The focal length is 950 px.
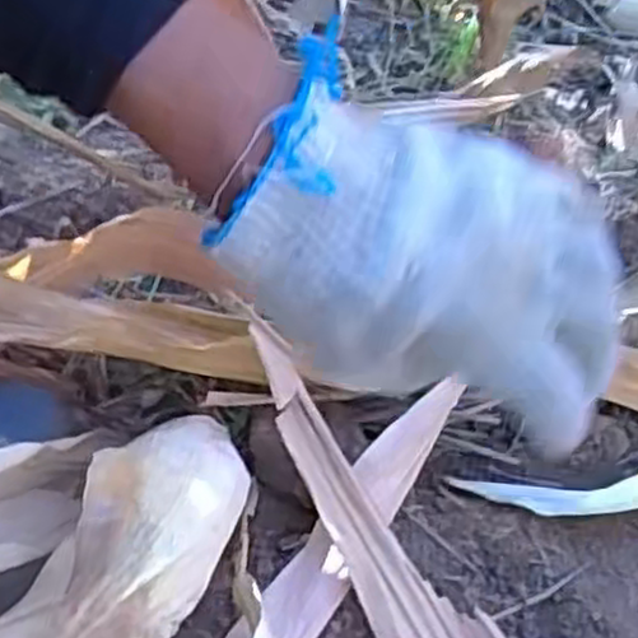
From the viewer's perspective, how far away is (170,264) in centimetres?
63.0

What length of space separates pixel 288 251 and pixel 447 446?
351 mm

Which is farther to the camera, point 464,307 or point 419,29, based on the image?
point 419,29

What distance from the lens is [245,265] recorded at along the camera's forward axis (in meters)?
0.309

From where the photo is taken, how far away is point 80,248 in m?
0.588

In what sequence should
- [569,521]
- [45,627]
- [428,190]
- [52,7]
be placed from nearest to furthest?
[52,7] → [428,190] → [45,627] → [569,521]

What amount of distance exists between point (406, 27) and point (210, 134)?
0.737m

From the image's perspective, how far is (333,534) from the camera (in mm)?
503

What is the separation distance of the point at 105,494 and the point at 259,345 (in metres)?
0.125

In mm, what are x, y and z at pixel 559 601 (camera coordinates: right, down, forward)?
(135, 159, 526)

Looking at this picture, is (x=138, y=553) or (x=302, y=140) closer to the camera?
(x=302, y=140)

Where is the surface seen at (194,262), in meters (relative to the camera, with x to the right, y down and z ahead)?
(-0.082, -0.037, 0.628)

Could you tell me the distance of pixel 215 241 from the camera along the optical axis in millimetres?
308

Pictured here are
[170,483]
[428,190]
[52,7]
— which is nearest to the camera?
[52,7]

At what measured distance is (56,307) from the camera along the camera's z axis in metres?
0.550

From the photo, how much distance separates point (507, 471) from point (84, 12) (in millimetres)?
437

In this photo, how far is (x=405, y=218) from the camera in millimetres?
307

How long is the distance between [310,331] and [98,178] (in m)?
0.433

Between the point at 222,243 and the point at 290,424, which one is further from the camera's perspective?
the point at 290,424

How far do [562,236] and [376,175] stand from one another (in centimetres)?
7.5

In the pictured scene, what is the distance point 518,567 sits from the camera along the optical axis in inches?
21.55

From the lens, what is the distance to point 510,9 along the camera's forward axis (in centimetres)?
67.5

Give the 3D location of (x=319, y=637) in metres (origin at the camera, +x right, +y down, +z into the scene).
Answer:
(0.000, 0.167, 0.491)
